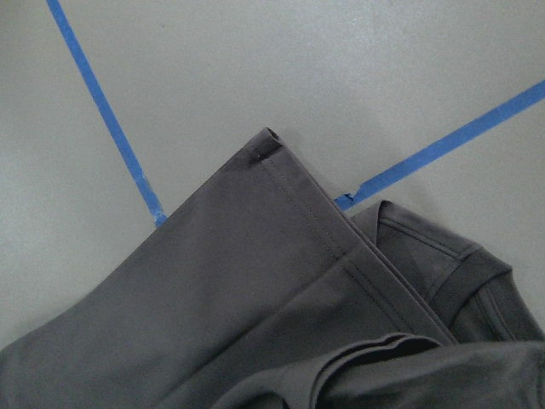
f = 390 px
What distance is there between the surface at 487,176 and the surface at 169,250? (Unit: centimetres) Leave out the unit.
21.7
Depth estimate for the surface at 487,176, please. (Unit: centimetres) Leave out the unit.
24.1
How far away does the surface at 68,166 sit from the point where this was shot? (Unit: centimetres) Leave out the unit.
31.3
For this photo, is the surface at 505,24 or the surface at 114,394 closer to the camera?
surface at 505,24
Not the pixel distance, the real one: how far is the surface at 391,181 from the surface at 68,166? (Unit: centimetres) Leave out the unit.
24.7
